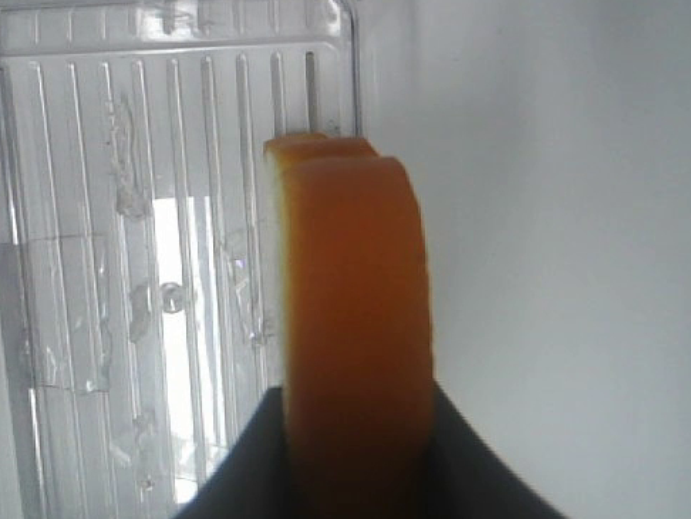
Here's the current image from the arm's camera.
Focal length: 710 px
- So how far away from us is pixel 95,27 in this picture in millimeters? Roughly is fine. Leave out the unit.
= 220
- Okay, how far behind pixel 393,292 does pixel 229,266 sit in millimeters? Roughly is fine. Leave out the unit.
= 137
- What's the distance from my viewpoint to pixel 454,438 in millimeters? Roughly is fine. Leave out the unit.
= 96
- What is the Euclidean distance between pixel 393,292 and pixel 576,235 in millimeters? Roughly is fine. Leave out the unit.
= 144
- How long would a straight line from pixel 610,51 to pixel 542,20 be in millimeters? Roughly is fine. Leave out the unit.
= 22
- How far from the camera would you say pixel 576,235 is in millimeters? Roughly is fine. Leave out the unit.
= 221
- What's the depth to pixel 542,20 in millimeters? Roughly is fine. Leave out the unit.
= 211
